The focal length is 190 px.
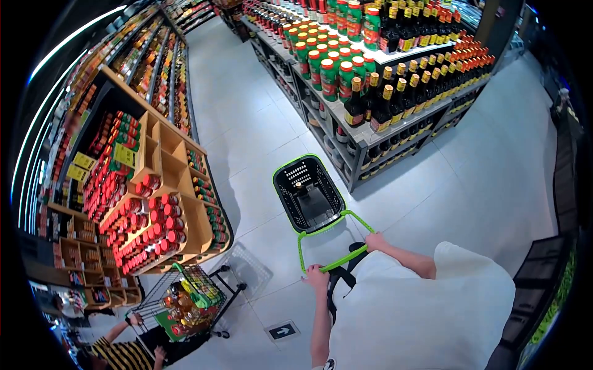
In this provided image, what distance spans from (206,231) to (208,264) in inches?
19.85

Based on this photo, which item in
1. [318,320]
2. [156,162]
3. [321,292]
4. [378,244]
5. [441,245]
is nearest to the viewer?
[441,245]

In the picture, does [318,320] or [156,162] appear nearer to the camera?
[318,320]

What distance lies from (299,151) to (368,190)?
2.561 feet

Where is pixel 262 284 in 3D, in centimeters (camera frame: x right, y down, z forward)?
(-35.3, 93.3, 151.9)

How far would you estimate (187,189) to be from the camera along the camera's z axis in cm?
141.8

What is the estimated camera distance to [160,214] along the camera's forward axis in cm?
103.2

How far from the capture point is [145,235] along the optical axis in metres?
0.964

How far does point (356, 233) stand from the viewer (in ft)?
5.013

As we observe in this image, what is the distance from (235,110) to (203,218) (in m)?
1.633

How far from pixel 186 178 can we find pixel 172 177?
7.23 inches

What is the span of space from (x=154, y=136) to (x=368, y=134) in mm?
1606

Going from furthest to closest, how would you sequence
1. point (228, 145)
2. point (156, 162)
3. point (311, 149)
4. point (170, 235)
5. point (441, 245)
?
point (228, 145)
point (311, 149)
point (156, 162)
point (170, 235)
point (441, 245)

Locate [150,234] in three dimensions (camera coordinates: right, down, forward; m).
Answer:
(-1.050, 0.364, 0.970)

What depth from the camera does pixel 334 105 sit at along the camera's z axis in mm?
942

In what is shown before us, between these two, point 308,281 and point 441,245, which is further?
point 308,281

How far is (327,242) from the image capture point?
1.564m

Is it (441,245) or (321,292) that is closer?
(441,245)

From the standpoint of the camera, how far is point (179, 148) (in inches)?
61.66

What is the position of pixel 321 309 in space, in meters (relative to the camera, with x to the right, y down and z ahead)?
(0.066, 0.424, 0.522)

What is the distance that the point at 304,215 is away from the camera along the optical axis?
1597 mm

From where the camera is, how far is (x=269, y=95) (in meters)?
2.263

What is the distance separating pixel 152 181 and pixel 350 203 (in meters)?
1.602
